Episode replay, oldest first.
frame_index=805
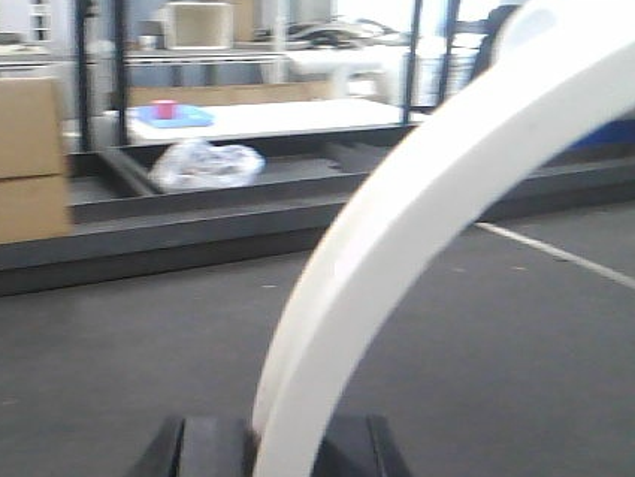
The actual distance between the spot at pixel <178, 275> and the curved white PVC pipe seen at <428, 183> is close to 38.2 inches.
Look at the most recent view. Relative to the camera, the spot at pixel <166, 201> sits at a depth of 49.4 inches.
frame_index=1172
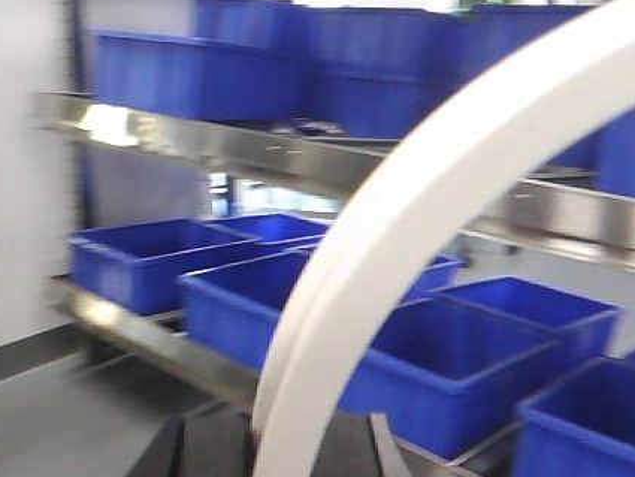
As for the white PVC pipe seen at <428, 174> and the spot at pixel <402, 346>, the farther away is the spot at pixel <402, 346>.
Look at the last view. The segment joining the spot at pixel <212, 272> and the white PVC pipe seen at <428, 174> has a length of 68.2 inches.
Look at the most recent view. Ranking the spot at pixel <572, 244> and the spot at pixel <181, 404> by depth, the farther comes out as the spot at pixel <181, 404>.
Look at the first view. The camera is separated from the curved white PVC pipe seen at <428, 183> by 3.5 inches.
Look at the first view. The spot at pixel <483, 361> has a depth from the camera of 33.8 inches.
